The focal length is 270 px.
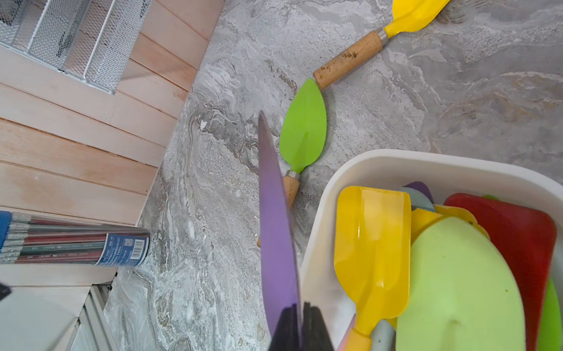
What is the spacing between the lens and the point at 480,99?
217 millimetres

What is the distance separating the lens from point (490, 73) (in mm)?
216

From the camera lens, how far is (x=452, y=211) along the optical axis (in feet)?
0.608

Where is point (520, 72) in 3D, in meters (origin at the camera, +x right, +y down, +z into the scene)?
(0.194, -0.078, 0.202)

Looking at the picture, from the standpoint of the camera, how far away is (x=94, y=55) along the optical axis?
44.0cm

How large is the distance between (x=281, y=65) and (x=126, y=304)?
1.561 feet

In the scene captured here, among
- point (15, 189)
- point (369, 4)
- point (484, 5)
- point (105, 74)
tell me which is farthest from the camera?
point (15, 189)

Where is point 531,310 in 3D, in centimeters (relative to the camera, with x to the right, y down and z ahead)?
(14.7, 7.4, 15.0)

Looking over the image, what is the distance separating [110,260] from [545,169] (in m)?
0.578

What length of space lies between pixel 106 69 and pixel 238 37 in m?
0.222

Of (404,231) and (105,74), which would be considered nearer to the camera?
(404,231)

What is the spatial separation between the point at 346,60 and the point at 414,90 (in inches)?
3.17

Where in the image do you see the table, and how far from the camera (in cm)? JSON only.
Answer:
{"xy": [519, 96], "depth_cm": 19.9}

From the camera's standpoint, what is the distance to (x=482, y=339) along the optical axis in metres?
0.151

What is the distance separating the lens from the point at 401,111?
0.262m

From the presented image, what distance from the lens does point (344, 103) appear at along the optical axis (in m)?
0.310

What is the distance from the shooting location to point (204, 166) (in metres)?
0.470

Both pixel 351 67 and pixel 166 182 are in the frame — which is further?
pixel 166 182
